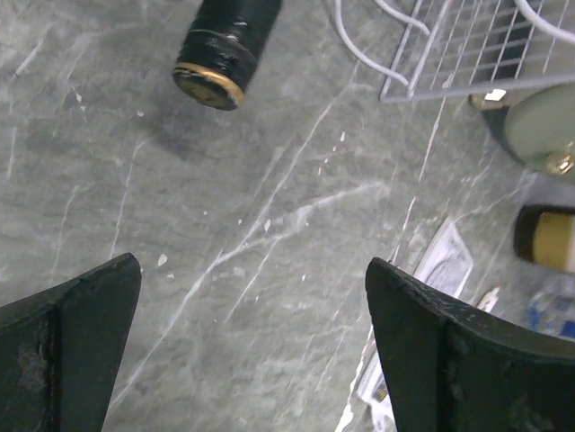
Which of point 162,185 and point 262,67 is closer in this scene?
point 162,185

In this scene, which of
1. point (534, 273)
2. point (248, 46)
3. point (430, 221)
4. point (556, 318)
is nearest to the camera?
point (248, 46)

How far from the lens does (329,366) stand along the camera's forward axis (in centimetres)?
28.7

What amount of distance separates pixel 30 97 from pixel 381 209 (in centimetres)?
23.6

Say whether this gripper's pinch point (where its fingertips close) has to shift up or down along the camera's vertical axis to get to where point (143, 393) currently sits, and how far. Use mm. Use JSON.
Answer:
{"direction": "down", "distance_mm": 74}

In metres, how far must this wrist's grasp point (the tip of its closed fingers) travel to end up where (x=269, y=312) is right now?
0.10

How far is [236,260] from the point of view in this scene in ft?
0.73

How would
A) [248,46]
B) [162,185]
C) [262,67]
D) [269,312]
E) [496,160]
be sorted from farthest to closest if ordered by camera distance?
[496,160], [269,312], [262,67], [162,185], [248,46]

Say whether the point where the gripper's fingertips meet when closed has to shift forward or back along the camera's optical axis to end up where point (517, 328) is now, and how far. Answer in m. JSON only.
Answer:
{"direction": "back", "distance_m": 0.063}

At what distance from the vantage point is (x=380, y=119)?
289 mm

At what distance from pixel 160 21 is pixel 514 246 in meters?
0.46

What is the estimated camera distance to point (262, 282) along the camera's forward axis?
237mm

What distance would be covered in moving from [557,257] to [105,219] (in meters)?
0.47

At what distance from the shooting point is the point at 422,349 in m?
0.10

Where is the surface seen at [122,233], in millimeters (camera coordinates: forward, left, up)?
(179, 78, -8)

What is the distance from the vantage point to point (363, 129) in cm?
27.8

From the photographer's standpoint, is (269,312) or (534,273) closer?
(269,312)

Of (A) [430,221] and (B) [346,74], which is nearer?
(B) [346,74]

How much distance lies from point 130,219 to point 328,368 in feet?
0.61

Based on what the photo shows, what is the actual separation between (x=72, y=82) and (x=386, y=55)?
21.4cm

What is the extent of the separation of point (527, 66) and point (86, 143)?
0.23 metres

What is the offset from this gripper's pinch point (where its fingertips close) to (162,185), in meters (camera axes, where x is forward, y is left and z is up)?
(0.040, 0.048, 0.033)

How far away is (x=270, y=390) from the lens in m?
0.25

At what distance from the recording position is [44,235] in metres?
0.16

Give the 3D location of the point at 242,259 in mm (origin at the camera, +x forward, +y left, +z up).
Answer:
(225, 27, -25)

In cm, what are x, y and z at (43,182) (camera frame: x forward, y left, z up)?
(15.6, 10.2, 1.4)

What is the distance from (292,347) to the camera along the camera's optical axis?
26.1 cm
